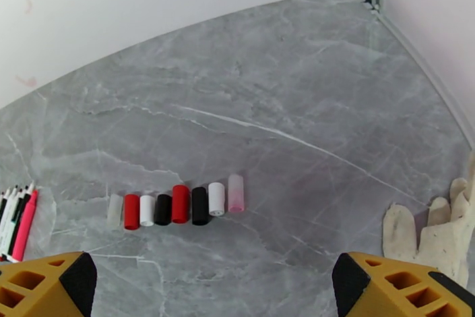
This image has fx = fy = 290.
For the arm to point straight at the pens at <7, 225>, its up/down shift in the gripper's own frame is 197 mm down.
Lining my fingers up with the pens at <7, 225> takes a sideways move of 322 mm left.
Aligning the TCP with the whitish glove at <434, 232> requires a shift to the right.
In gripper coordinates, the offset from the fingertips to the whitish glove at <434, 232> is 180 mm right, 64 mm down and 51 mm forward.
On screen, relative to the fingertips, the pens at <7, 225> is higher.
